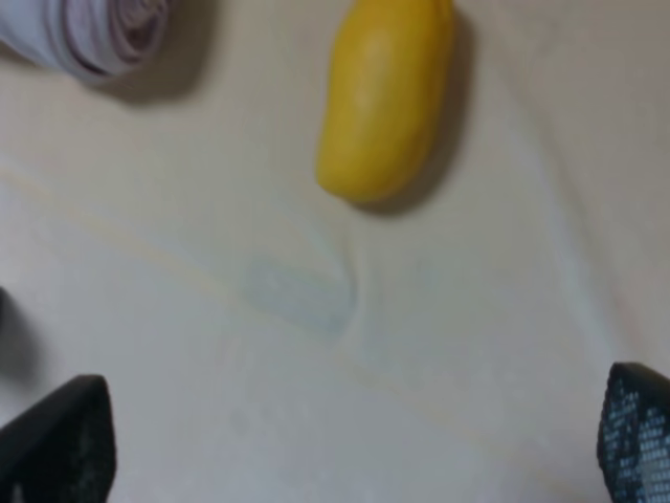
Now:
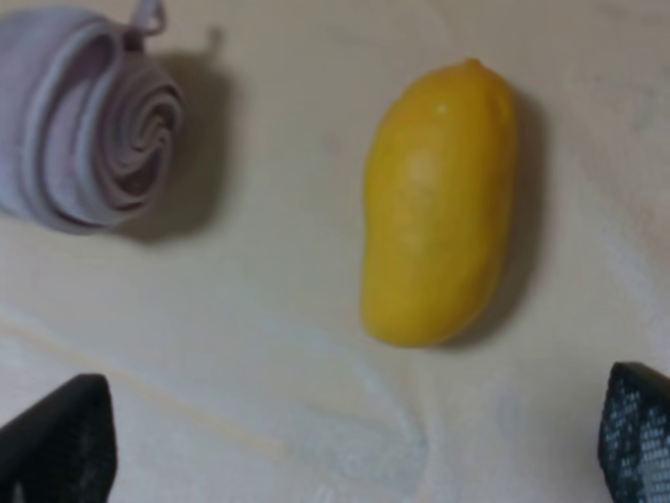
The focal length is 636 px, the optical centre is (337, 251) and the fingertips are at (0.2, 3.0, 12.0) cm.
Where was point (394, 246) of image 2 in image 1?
[349, 104]
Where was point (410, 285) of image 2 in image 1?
[360, 139]
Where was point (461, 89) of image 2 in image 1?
out of view
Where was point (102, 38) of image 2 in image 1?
out of view
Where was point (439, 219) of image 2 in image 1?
[388, 83]
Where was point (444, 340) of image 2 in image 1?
[381, 197]
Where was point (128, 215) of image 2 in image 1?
[130, 67]
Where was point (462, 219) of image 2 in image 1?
[405, 86]
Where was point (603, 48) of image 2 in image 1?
out of view
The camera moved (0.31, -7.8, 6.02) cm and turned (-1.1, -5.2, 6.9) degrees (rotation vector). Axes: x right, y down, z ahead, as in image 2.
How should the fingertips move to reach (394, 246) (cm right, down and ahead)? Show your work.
In image 1: (349, 104)
Lens distortion: small
With the camera's turn undone = (349, 104) rotated by (1.1, 5.2, -6.9) degrees = (388, 87)
Parallax in y = 87 − 246 = -159 px
Pixels from centre = 87 − 251 = -164 px
Depth = (focal length × move down − pixels from centre × move ahead) / parallax = (636 × (-7.8) − (-164) × 6.02) / (-159) = (-4960.8 − (-987.28)) / (-159) = -3973.52 / (-159) = 25.0 cm
Right of the camera = (x − centre x) × depth / focal length = (394 − 337) × 25.0 / 636 = 2.2 cm
Down from the camera = (y − centre y) × depth / focal length = (246 − 251) × 25.0 / 636 = -0.2 cm
Offset = (right, down, depth) − fingertips = (2.2, -0.2, 25.0) − (0.2, 3.0, 12.0) = (2.0, -3.2, 13.0) cm
Between the fingers? no
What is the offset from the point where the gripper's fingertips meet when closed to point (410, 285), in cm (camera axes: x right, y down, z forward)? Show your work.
In image 1: (360, 139)
Lens distortion: small
With the camera's turn undone = (360, 139) rotated by (1.1, 5.2, -6.9) degrees = (404, 120)
Parallax in y = 120 − 285 = -165 px
Pixels from centre = 120 − 251 = -131 px
Depth = (focal length × move down − pixels from centre × move ahead) / parallax = (636 × (-7.8) − (-131) × 6.02) / (-165) = (-4960.8 − (-788.62)) / (-165) = -4172.18 / (-165) = 25.3 cm
Right of the camera = (x − centre x) × depth / focal length = (410 − 337) × 25.3 / 636 = 2.9 cm
Down from the camera = (y − centre y) × depth / focal length = (285 − 251) × 25.3 / 636 = 1.4 cm
Offset = (right, down, depth) − fingertips = (2.9, 1.4, 25.3) − (0.2, 3.0, 12.0) = (2.7, -1.6, 13.3) cm
Between the fingers? no
